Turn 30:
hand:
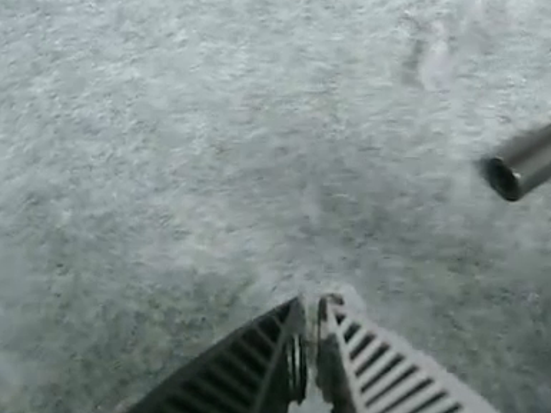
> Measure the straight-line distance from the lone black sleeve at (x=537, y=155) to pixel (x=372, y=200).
approx. 2.4 inches
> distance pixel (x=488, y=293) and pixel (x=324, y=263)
approx. 2.2 inches
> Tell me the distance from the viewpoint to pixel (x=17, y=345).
approx. 8.8 inches
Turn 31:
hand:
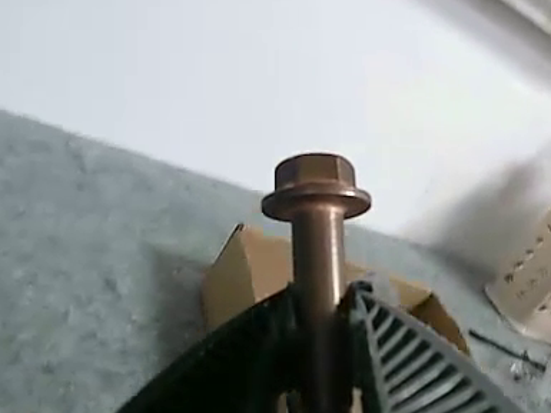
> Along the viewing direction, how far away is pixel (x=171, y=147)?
approx. 20.0 inches
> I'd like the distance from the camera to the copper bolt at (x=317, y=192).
approx. 4.3 inches
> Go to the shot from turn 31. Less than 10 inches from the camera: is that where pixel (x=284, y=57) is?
no
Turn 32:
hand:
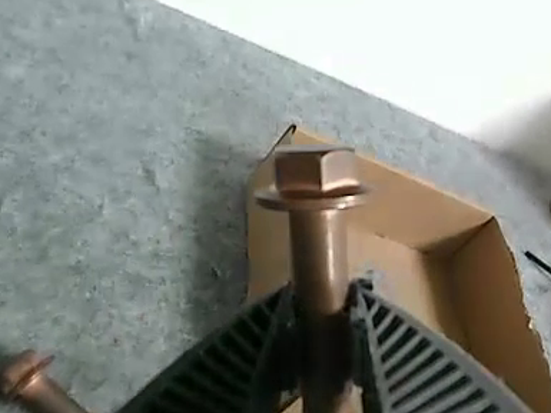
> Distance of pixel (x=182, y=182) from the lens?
approx. 13.4 inches
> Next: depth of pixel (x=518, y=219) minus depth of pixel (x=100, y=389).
approx. 11.0 inches
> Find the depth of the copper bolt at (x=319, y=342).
approx. 4.4 inches
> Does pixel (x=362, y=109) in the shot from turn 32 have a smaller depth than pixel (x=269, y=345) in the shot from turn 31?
no
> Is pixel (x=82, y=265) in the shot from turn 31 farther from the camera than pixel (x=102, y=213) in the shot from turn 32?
yes
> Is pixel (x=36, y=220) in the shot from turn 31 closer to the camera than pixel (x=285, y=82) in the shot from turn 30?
no
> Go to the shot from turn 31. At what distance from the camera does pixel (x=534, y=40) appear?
approx. 21.1 inches
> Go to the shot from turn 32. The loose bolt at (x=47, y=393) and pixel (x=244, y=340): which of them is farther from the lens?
the loose bolt at (x=47, y=393)
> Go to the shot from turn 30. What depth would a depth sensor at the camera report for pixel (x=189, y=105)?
approx. 11.2 inches
